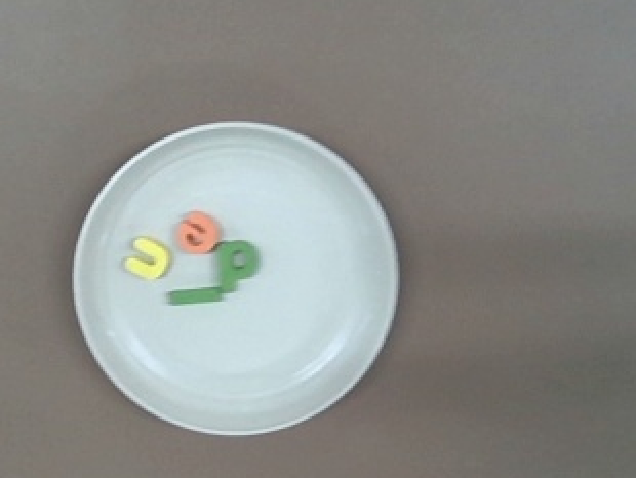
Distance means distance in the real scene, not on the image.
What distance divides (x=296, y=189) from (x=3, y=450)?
266mm

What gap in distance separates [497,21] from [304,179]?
0.149 metres

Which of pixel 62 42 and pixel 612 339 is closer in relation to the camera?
pixel 62 42

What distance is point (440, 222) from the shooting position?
515mm

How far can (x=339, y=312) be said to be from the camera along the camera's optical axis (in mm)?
512

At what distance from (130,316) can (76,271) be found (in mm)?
49

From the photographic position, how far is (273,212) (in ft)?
1.637

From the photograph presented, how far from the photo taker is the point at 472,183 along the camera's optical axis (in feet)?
1.682

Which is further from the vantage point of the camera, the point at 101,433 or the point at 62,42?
the point at 101,433

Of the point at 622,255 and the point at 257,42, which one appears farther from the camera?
the point at 622,255

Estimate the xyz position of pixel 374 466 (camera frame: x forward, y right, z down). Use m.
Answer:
(0.541, 0.038, 0.157)

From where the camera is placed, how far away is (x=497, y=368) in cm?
53.6

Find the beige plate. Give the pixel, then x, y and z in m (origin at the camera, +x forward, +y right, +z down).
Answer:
(288, 380), at (0.517, -0.020, 0.093)

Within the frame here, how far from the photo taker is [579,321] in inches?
21.06

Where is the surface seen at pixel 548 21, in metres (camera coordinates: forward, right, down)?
(0.499, 0.138, -0.130)

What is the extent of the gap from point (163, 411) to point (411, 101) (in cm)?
24.9

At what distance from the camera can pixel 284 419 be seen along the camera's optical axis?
1.671ft

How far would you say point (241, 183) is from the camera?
1.618 ft
